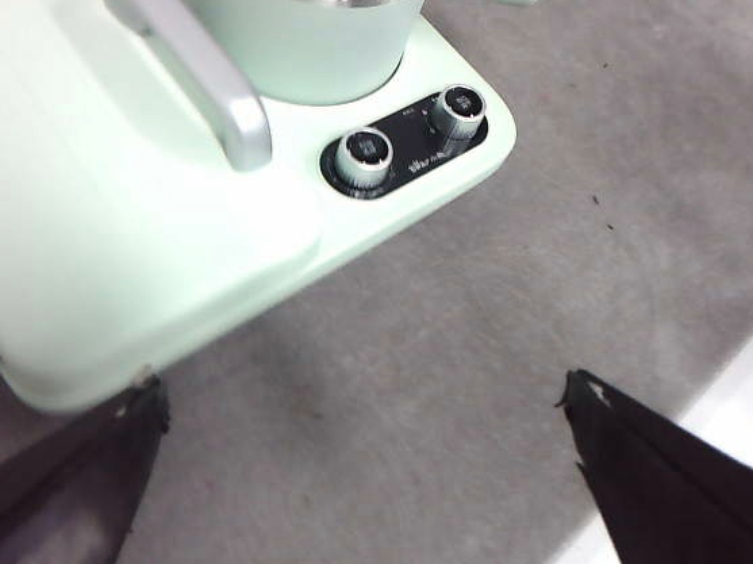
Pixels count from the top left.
Would the spot at (304, 42) remain out ahead of the end effector after it moves 0.12 metres forward?
Answer: Yep
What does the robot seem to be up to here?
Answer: The open gripper seems to be positioned near a pale green appliance, perhaps to work its controls or handle, though the exact task isn't clear.
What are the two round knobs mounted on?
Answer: A black panel on the pale green appliance
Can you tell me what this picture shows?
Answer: A pale green appliance with a silver handle and two silver-rimmed knobs sits on a mottled grey-brown surface, with two dark gripper fingers at the bottom of the view.
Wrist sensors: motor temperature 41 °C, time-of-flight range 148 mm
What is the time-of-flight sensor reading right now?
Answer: 148 mm
In the end effector frame, what up/down move lines me up with the spot at (304, 42) (m)? Just the number. Positive means down.
Answer: -0.057
